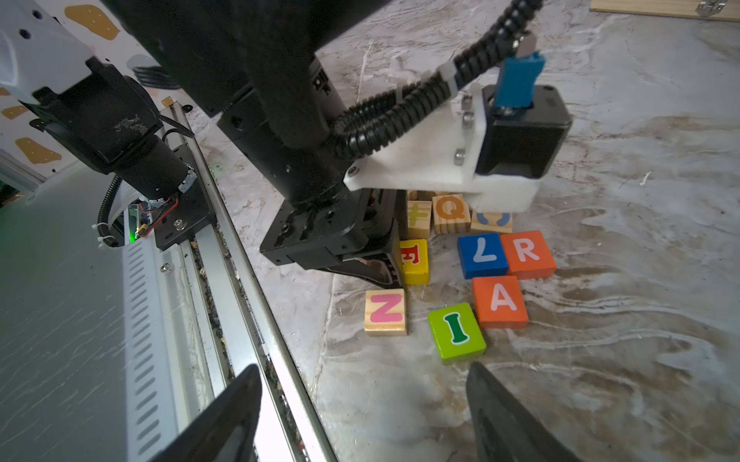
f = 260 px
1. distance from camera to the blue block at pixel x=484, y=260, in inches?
7.5in
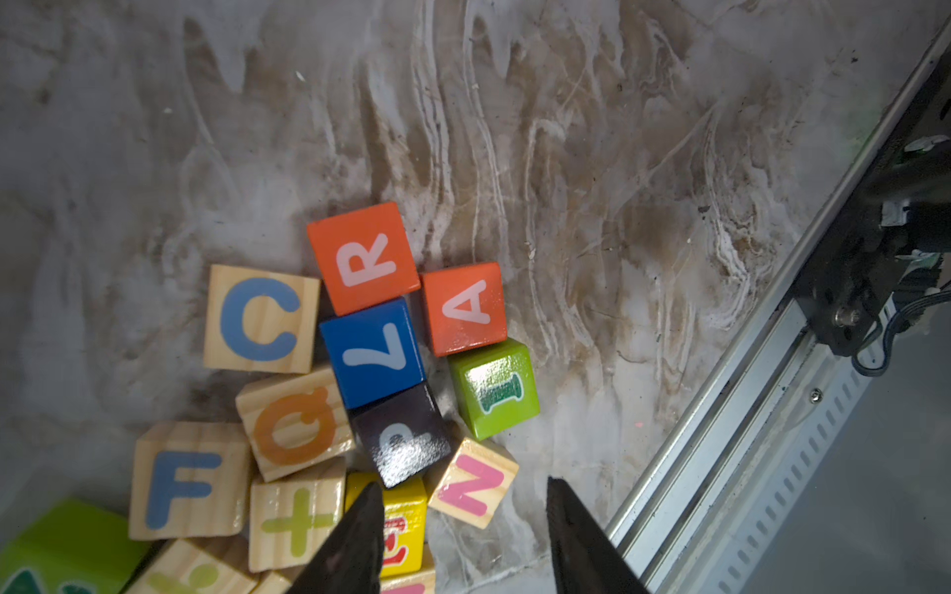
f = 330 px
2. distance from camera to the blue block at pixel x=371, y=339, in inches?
4.5in
